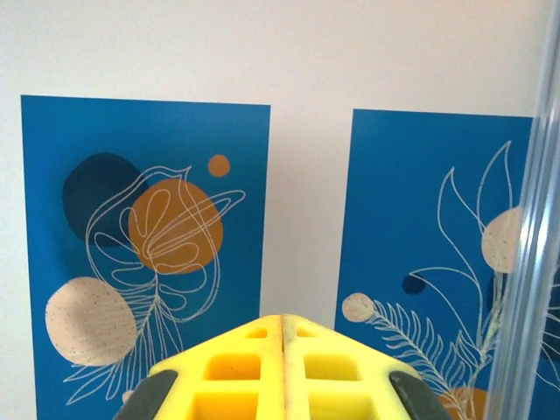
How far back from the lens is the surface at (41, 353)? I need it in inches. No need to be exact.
Somewhere near 25 inches.
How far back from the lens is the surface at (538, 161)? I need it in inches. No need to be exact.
Somewhere near 19 inches.
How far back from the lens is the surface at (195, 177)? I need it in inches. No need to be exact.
Somewhere near 22 inches.
